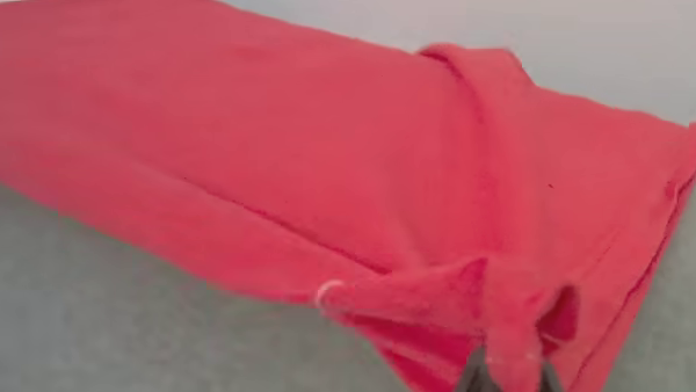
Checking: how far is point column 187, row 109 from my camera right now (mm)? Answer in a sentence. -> From the lens, point column 187, row 109 is about 273 mm away.
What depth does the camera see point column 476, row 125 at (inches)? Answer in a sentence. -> The distance from the camera to point column 476, row 125 is 10.3 in.
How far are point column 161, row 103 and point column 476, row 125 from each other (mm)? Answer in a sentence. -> The distance of point column 161, row 103 from point column 476, row 125 is about 135 mm.
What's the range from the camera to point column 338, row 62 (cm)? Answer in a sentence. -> The range from the camera to point column 338, row 62 is 31.2 cm.
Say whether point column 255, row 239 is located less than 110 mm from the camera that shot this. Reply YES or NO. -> NO
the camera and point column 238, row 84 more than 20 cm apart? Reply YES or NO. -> YES
